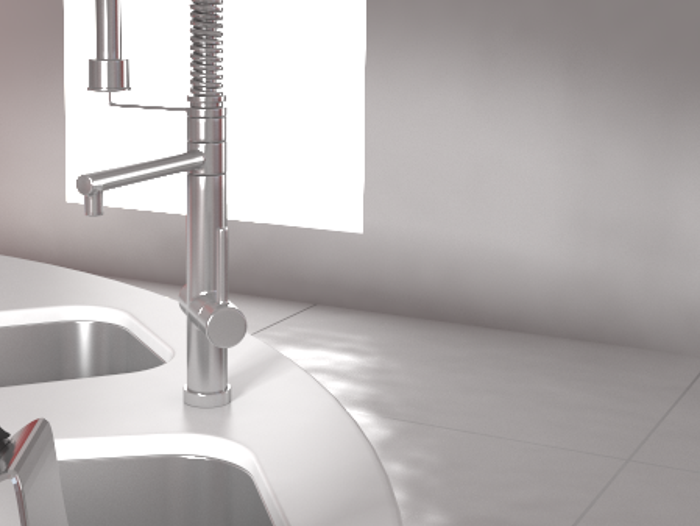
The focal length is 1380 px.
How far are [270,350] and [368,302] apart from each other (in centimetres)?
374

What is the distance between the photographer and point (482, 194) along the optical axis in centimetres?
505

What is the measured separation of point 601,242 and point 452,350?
64 cm

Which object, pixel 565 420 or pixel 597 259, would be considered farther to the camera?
pixel 597 259

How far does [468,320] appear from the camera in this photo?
16.9ft

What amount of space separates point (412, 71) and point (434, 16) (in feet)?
0.72

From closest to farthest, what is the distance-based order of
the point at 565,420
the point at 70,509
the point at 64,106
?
1. the point at 70,509
2. the point at 565,420
3. the point at 64,106

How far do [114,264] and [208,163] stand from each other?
4.56m

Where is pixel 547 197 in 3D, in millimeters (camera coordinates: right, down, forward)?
(698, -235, 4941)

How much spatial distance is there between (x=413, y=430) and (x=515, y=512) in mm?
626

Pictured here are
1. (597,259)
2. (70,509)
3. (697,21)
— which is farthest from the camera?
(597,259)

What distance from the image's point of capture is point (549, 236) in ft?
16.3

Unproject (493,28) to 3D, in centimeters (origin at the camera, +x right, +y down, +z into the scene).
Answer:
(51, -83, 491)

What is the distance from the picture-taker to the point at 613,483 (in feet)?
12.0

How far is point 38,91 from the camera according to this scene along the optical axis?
19.1 ft

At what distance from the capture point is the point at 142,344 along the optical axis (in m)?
1.69

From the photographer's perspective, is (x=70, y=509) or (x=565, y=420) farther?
(x=565, y=420)

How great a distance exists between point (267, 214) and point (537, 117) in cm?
128

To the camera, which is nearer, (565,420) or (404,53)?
(565,420)

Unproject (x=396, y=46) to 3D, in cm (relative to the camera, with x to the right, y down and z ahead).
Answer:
(17, -80, 508)

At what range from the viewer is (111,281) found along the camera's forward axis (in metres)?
1.92

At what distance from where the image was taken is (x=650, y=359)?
4.78m

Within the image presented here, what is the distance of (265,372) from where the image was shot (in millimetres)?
1515
